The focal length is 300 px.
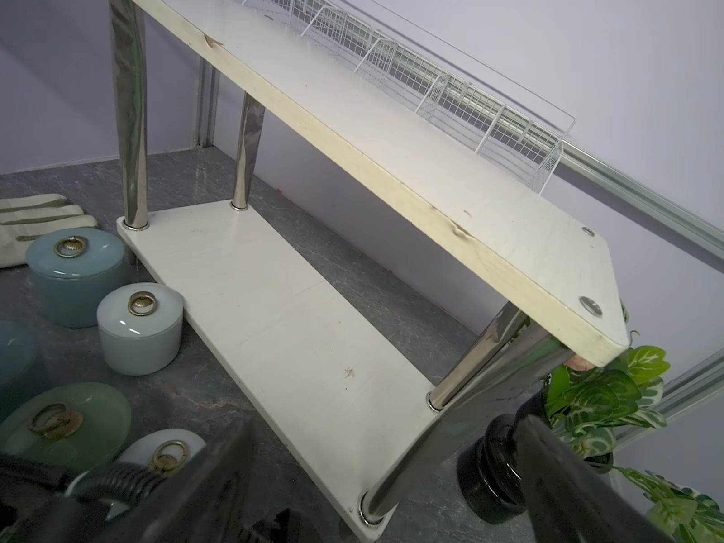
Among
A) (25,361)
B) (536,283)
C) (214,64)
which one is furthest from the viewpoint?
(25,361)

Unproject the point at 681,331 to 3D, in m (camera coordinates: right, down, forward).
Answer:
(0.564, 0.098, 0.499)

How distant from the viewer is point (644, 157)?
430 millimetres

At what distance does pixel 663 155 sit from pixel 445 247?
500 millimetres

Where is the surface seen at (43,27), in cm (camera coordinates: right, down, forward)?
(-48.8, -35.0, 49.2)

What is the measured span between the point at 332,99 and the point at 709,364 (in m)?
0.741

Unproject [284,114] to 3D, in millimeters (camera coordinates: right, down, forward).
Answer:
(-50, -97, 202)

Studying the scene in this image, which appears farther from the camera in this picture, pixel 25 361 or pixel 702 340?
pixel 702 340

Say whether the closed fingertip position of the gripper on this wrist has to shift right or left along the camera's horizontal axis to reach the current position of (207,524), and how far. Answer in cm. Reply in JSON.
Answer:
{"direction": "left", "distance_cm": 4.6}

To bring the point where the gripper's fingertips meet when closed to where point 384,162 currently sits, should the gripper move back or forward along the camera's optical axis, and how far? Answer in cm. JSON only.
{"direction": "forward", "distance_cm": 8.5}

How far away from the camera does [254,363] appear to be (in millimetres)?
376

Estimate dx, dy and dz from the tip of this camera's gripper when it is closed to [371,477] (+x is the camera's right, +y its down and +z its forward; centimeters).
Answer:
(0.4, 15.8, 23.6)

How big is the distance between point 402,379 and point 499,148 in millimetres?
402

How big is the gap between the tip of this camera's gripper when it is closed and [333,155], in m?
0.151

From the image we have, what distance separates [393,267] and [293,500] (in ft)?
1.560

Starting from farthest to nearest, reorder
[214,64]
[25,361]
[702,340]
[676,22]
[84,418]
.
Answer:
[702,340] > [676,22] > [25,361] > [84,418] > [214,64]

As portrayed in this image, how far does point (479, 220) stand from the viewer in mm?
176

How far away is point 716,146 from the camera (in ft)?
1.275

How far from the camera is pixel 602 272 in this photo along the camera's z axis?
19.6cm

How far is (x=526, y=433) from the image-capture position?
86 millimetres

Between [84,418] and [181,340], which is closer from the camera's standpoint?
[84,418]

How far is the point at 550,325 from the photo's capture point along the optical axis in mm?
144

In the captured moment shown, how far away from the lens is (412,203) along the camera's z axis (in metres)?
0.167

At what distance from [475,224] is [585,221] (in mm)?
481

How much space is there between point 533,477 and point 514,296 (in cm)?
8.5

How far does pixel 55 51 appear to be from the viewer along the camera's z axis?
51.8cm

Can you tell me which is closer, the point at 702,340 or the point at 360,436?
the point at 360,436
